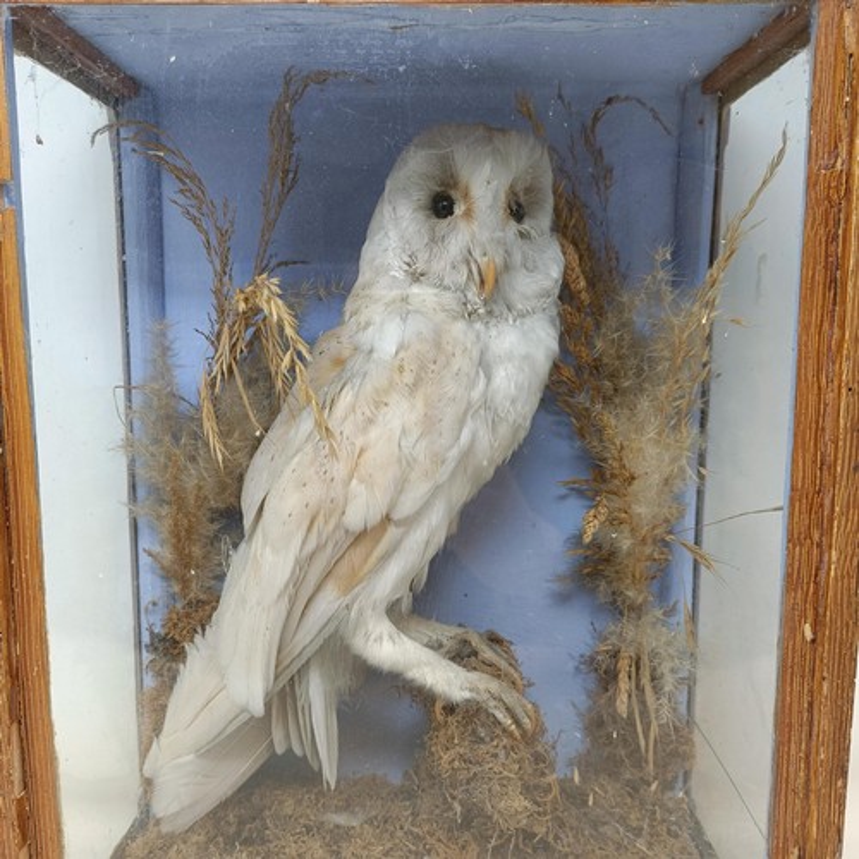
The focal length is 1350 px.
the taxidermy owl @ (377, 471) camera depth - 0.61 m
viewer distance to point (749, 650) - 0.63 m
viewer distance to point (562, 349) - 0.67 m
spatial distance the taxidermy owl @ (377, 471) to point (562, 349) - 0.12 m
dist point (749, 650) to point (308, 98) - 0.32 m
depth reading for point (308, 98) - 0.61 m
